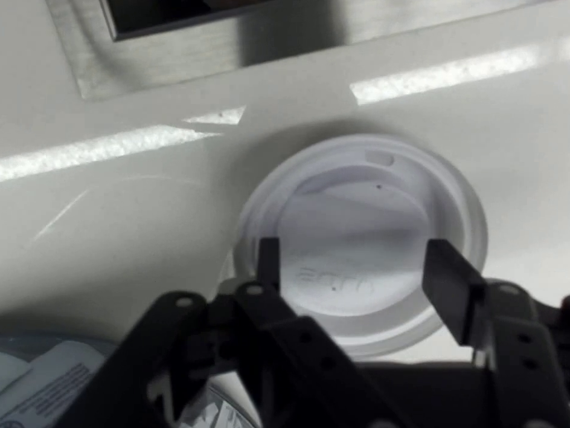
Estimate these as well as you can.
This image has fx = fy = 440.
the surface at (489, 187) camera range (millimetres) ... 171
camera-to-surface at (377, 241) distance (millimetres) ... 166
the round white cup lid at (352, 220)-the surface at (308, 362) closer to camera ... surface at (308, 362)
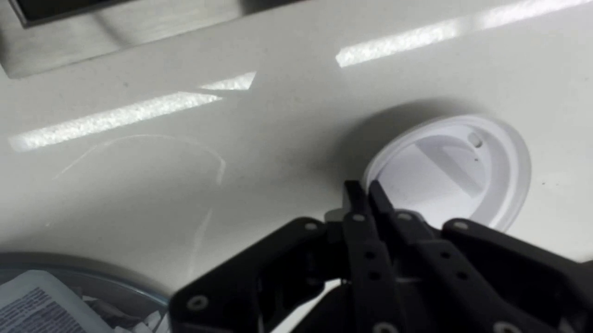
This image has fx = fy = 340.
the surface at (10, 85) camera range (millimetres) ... 147
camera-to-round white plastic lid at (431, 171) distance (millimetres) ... 179
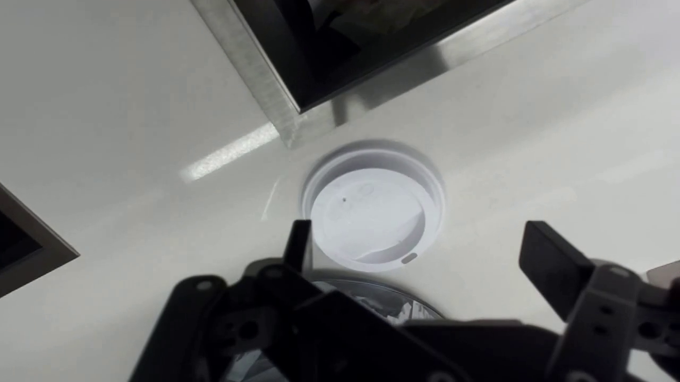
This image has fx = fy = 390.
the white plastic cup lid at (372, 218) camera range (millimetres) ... 251
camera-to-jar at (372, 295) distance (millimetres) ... 262
